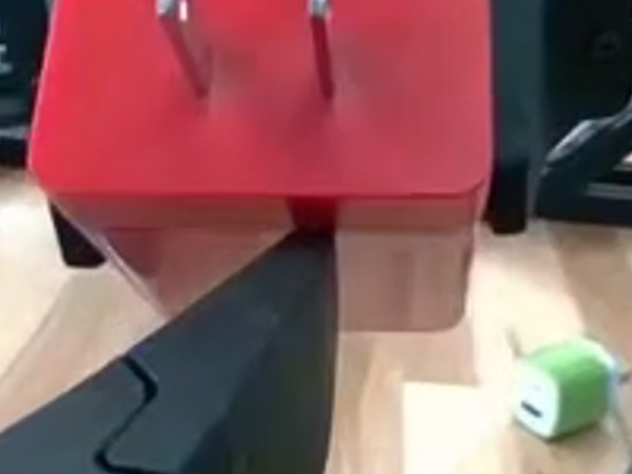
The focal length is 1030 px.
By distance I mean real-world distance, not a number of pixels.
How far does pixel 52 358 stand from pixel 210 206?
0.37 meters

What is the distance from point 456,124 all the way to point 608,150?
0.55 meters

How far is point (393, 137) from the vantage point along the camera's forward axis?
0.10 metres

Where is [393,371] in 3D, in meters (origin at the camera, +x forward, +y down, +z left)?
(0.461, 0.058, -0.035)

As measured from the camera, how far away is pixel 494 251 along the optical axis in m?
0.59

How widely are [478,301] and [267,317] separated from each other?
450 mm

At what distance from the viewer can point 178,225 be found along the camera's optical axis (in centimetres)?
10.8

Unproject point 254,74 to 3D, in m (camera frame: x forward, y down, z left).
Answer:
(0.104, -0.017, 0.006)

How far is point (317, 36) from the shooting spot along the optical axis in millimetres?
100

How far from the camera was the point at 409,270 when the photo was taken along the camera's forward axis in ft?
0.39

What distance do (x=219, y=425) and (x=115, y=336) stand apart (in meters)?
0.41

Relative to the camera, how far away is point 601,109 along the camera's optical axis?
0.18 metres

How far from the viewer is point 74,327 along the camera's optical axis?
48.0 centimetres

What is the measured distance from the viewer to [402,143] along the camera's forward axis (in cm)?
10.0

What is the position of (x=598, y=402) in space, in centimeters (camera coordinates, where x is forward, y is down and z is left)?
(41.8, 6.7, -11.6)

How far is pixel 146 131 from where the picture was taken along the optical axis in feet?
0.34

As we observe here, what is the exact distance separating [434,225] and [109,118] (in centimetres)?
3.5
